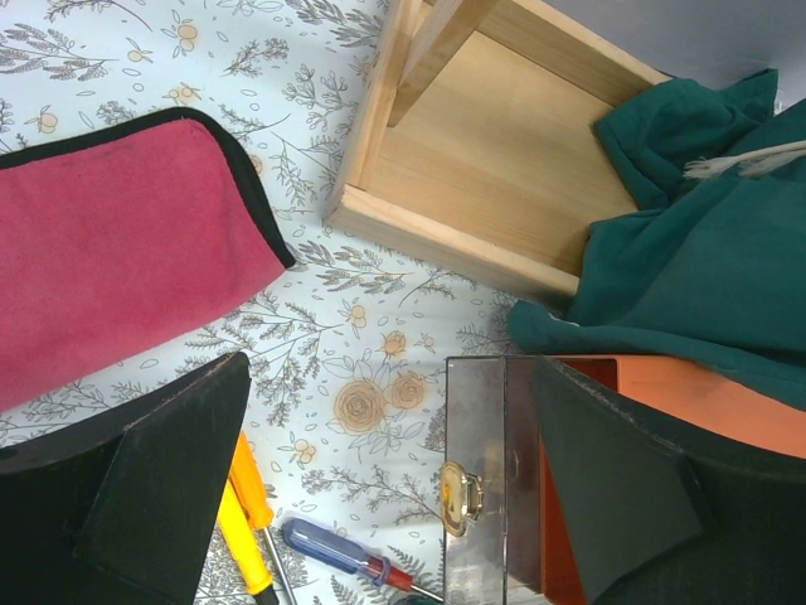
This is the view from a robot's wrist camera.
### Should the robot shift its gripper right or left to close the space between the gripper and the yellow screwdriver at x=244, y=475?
left

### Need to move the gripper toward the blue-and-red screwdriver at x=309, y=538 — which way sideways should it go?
left

